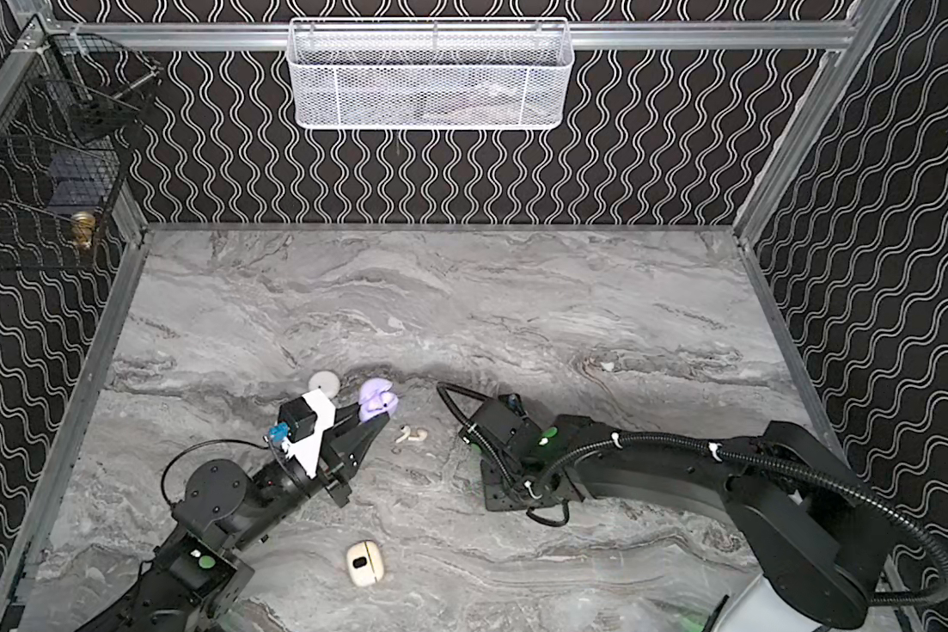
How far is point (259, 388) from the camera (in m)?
1.014
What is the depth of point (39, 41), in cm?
91.7
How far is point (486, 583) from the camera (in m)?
0.832
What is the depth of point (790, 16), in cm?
95.0
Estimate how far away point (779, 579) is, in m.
0.482
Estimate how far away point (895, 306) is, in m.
0.863
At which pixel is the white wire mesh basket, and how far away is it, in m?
(407, 75), 1.039 m
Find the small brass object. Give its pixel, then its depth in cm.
(81, 221), 83.2 cm
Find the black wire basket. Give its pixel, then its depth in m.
(46, 162), 0.946 m
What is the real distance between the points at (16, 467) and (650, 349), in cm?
98.1
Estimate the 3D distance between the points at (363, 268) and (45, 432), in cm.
57.1
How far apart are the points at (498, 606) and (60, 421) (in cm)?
72.9
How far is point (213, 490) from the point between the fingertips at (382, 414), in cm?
20.6
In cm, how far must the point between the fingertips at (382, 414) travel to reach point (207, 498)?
21.3
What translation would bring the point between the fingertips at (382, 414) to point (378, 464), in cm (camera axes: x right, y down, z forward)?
-1.4, 11.2, 20.8
